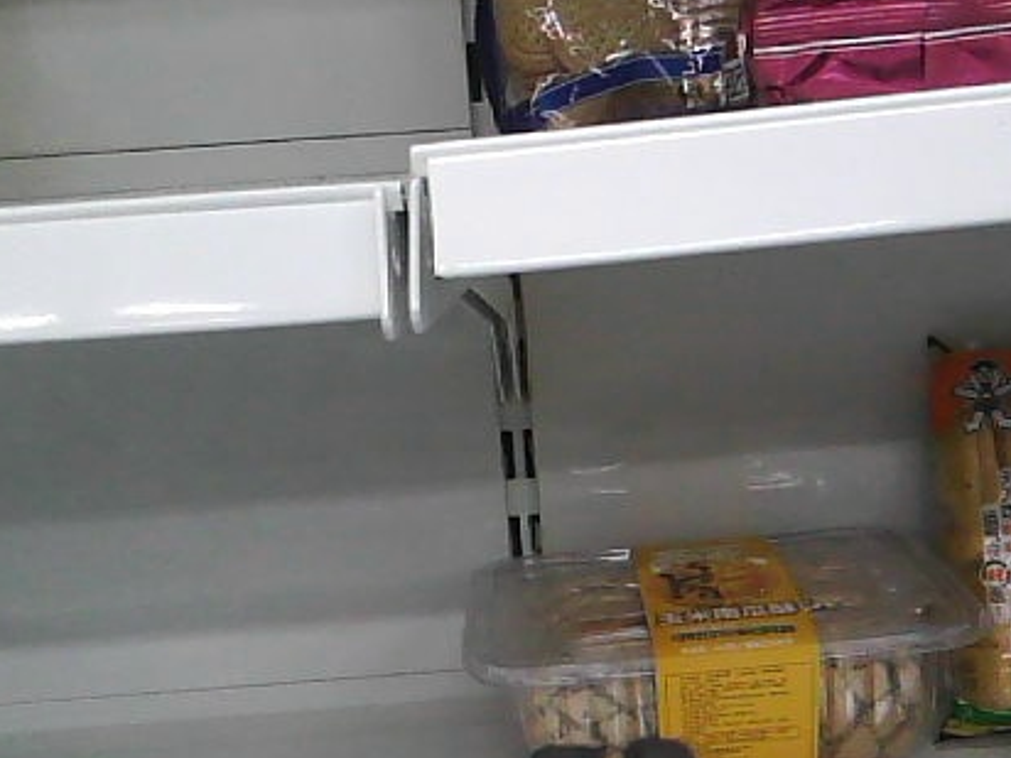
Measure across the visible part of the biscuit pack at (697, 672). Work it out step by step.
Actual span: about 20.8 cm
Endpoints: (503, 686), (949, 655)
Apparent span = sqrt((949 - 503)^2 + (686 - 655)^2) = 447 px
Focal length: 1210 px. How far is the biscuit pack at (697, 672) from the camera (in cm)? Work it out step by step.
Distance from the camera = focal length * actual span / apparent span = 1210 * 20.8 / 447 = 56.3 cm
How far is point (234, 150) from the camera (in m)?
0.624
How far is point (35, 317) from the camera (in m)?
0.295
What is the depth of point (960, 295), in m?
0.656
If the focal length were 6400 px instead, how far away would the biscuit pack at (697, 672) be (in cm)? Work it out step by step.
Distance from the camera = focal length * actual span / apparent span = 6400 * 20.8 / 447 = 297.8 cm
